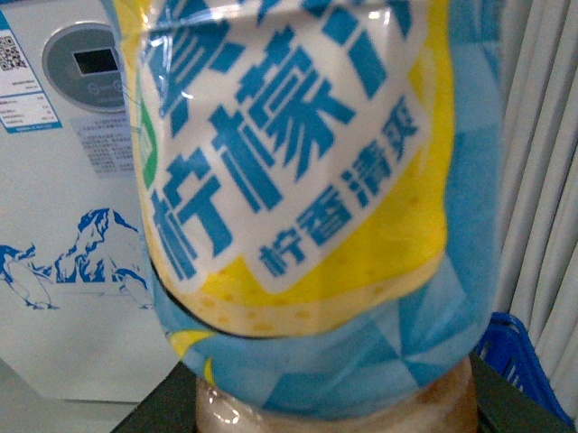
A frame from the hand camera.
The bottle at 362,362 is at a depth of 7.0 centimetres.
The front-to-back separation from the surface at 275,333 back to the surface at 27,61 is 26.4 centimetres.
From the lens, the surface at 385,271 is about 7.0 centimetres away.
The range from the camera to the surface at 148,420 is 6.3 centimetres.
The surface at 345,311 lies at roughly 6.9 centimetres from the camera.
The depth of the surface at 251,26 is 6.1 centimetres.
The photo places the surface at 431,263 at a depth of 7.4 centimetres.
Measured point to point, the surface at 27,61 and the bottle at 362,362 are 40.7 centimetres apart.
